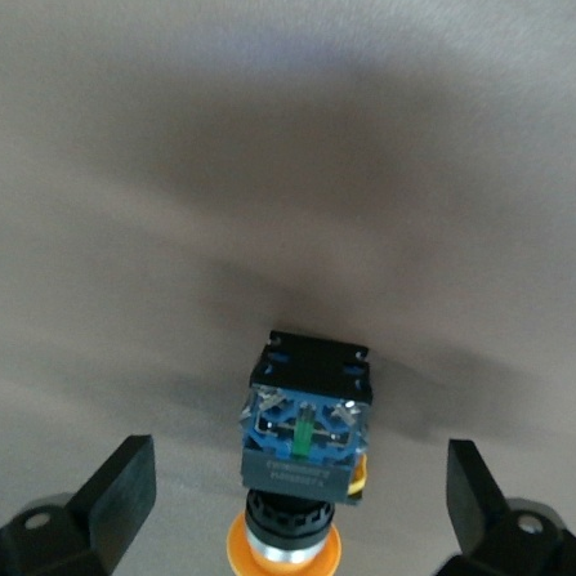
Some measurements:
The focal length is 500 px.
Is the fingertip distance to the yellow button at x=299, y=454 shorter than 5 centimetres?
a) Yes
b) No
a) Yes

